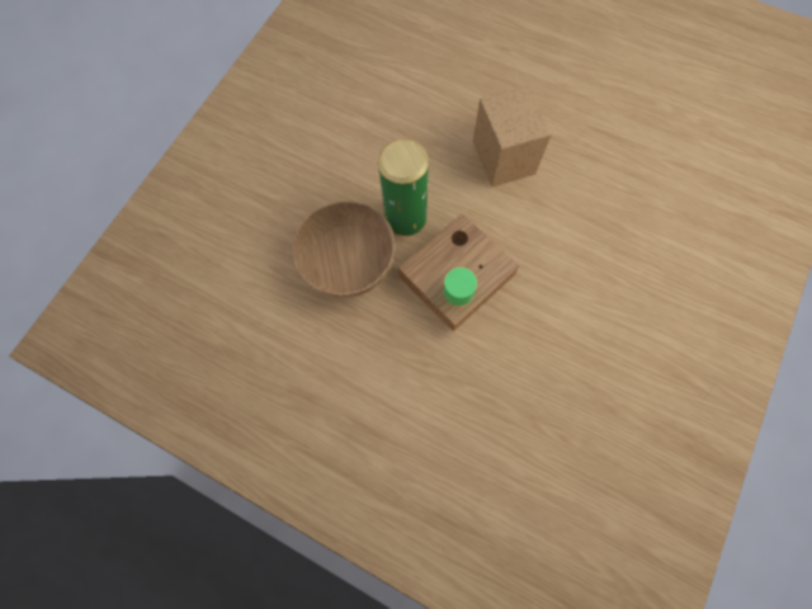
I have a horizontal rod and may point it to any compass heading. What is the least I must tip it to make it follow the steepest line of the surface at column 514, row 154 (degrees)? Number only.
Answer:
90
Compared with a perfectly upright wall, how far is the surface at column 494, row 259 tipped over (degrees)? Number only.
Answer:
90
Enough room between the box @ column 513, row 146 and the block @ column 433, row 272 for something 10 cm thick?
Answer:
no
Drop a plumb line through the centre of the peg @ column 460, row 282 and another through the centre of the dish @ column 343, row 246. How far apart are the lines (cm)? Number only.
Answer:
14
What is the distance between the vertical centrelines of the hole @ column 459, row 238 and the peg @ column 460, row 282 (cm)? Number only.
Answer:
7
